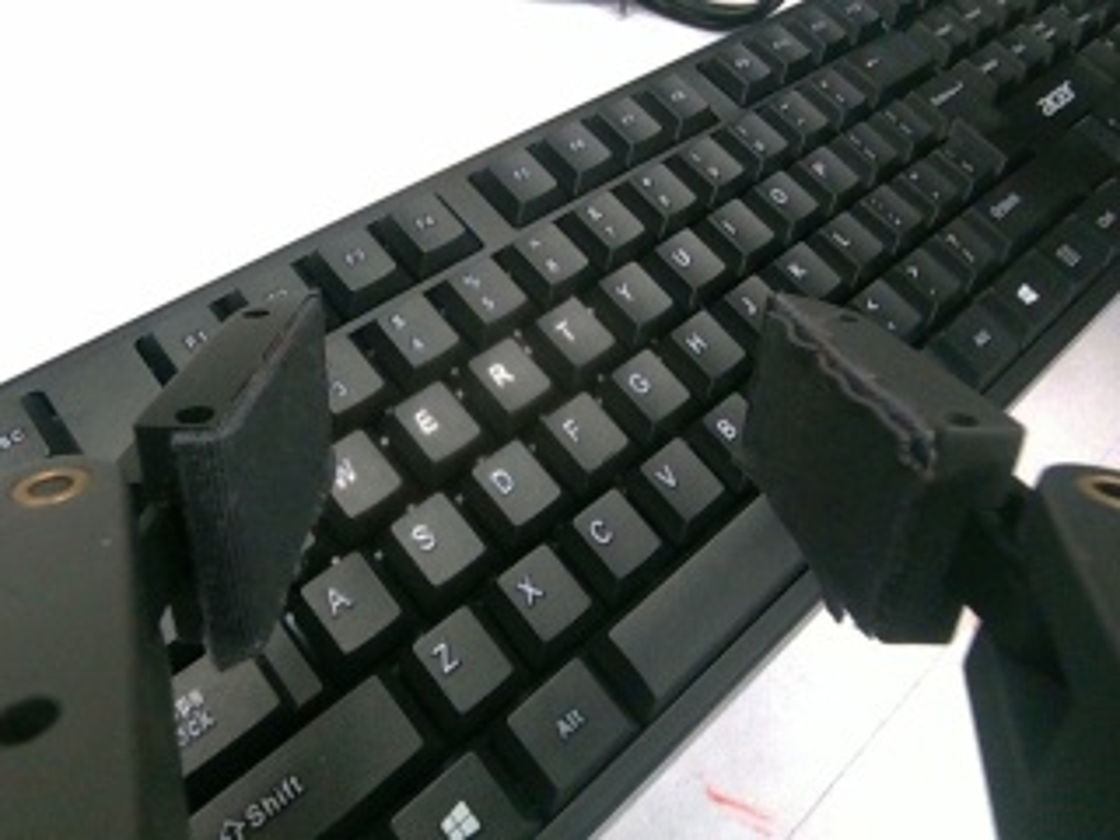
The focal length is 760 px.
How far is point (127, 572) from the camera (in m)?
0.064
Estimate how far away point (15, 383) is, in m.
0.142
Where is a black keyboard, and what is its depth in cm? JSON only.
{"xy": [908, 159], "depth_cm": 21.5}
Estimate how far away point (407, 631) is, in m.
0.134
